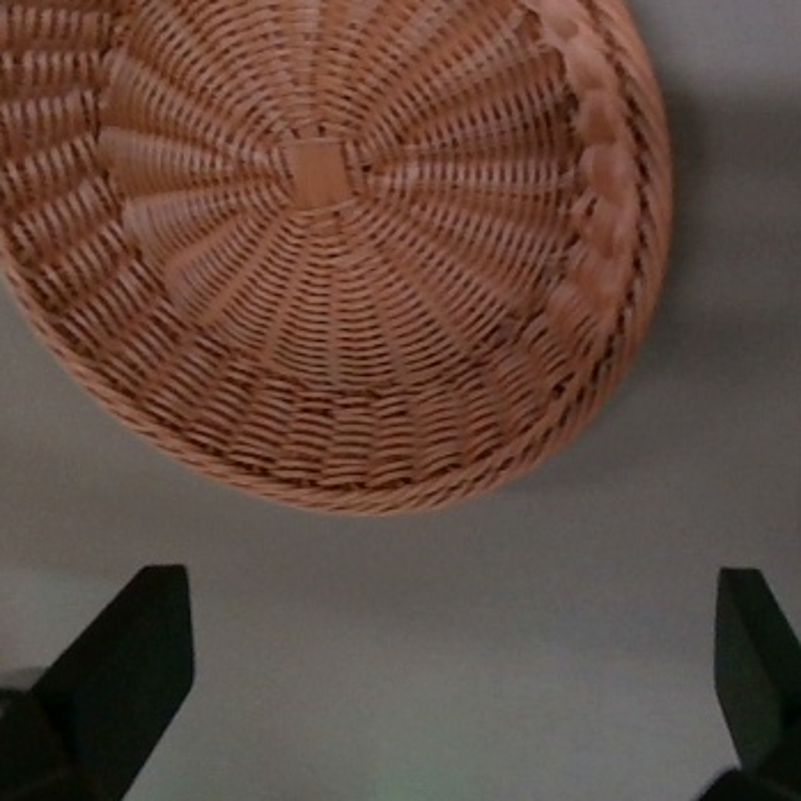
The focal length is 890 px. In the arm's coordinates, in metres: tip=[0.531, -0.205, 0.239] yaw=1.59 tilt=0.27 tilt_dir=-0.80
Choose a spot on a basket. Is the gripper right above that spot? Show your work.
Basket: at (304, 143)
Where the gripper would land: (595, 249)
Error right in the picture ≈ -0.126 m
Error up in the picture ≈ 0.037 m
Picture right, in the arm's axes = (cos(yaw), sin(yaw)) = (cos(1.59), sin(1.59)) = (-0.019, 1.000)
Picture up, in the arm's axes = (-sin(yaw), cos(yaw)) = (-1.000, -0.019)
Move = error right * picture right + error up * picture up = -0.126 * (-0.019, 1.000) + 0.037 * (-1.000, -0.019) = (-0.035, -0.127) m
Target = tip + move = (0.531, -0.205) + (-0.035, -0.127) = (0.496, -0.332) m
Distance to move = sqrt((-0.035)^2 + (-0.127)^2) = 0.132 m
Lined up (within 0.02 m)? 0.132 >= 0.02, so no
